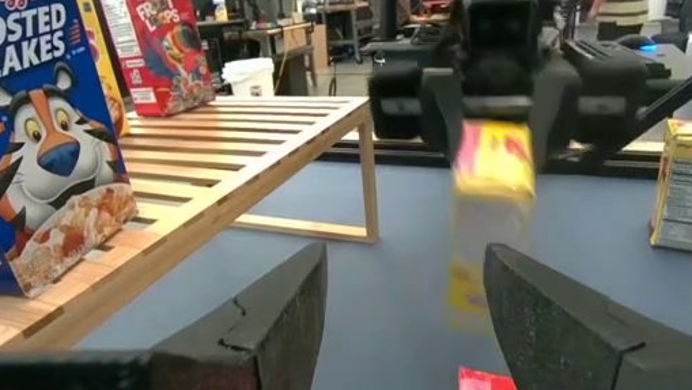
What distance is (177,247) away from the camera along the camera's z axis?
221 millimetres

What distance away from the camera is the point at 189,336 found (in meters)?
0.064

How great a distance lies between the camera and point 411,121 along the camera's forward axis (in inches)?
13.27

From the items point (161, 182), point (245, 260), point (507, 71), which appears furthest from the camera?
point (245, 260)

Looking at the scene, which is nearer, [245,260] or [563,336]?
[563,336]

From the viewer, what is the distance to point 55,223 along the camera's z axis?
181 millimetres

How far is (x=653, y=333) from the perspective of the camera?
61 mm

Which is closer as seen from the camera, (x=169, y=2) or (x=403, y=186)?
(x=169, y=2)

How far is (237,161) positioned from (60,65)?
0.441 feet

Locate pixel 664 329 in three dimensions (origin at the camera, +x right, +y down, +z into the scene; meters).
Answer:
(0.047, 0.020, 0.063)

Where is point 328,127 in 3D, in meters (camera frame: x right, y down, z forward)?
(-0.014, -0.057, 0.370)

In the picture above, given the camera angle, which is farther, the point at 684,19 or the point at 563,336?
the point at 684,19

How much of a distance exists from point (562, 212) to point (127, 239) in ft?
1.631

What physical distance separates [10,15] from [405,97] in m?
0.229

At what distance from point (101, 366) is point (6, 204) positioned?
0.162 metres

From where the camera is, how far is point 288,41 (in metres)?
4.865

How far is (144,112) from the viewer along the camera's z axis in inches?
17.57

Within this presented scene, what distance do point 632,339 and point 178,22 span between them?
18.94 inches

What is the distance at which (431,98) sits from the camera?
29.9cm

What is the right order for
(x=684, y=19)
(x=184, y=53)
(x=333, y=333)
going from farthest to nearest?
(x=684, y=19), (x=184, y=53), (x=333, y=333)

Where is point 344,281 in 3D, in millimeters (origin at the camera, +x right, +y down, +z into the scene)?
(-1, 88, 452)

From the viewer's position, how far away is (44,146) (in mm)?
175

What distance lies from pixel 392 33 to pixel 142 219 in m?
1.094
